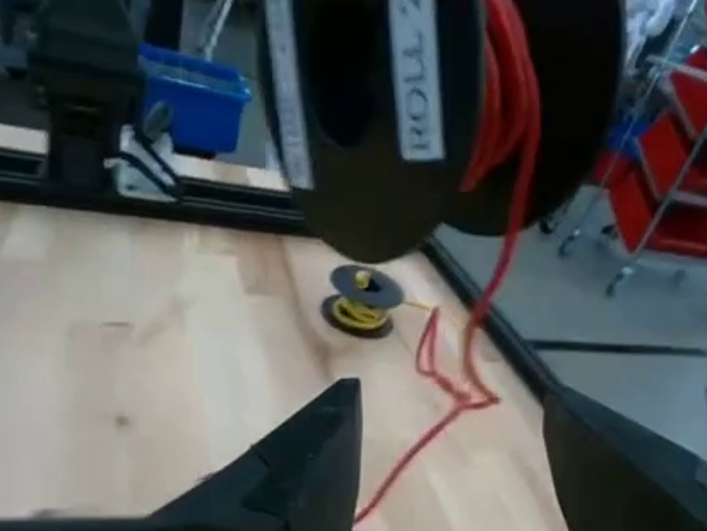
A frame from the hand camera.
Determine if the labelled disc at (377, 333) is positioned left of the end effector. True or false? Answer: true
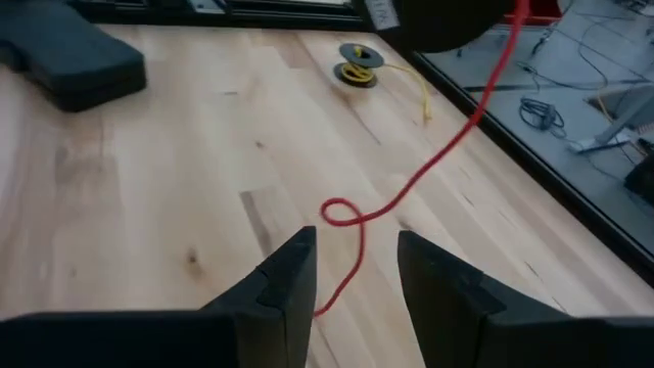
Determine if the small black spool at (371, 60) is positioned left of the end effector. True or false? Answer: false
